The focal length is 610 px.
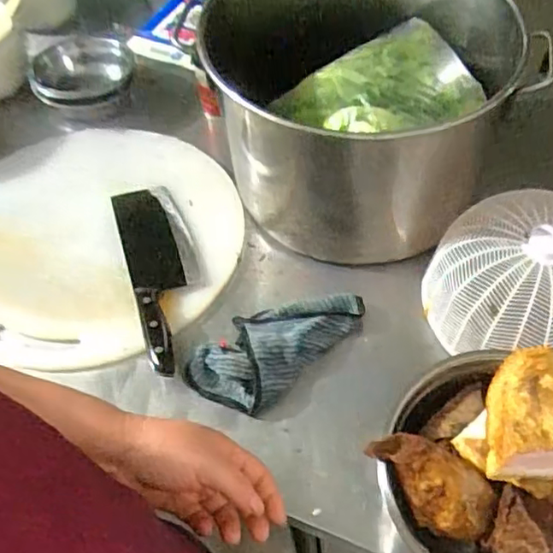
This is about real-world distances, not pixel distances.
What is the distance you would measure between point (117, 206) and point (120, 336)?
20.9 cm

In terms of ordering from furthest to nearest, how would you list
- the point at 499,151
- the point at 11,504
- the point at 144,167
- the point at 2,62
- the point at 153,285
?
the point at 2,62, the point at 144,167, the point at 153,285, the point at 499,151, the point at 11,504

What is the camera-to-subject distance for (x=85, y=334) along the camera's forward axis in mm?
751

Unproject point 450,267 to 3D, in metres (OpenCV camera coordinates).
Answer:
(0.197, -0.009, 0.680)

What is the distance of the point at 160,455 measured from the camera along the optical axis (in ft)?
1.398

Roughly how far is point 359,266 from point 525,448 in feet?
1.118

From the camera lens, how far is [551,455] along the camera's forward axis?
48.4cm

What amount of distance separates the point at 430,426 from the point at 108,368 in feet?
1.225

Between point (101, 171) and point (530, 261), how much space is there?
58.9cm

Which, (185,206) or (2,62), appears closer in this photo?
(185,206)

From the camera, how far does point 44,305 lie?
800 mm

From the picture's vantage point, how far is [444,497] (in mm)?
526

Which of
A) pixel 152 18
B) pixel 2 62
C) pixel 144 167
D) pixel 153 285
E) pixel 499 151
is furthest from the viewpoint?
pixel 152 18

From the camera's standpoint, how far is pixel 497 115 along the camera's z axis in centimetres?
65.7

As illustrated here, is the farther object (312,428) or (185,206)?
(185,206)

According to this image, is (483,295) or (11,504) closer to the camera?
(11,504)

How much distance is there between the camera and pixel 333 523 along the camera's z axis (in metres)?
0.588

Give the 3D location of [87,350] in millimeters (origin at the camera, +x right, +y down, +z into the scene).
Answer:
(-218, 89, 736)

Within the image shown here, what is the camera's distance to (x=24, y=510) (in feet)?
0.676

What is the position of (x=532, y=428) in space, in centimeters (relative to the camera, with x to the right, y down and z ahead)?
(22.0, 13.1, 49.7)

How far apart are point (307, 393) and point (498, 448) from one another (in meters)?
0.229

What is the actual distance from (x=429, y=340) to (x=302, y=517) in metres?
0.249

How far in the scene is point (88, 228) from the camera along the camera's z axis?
2.818 feet
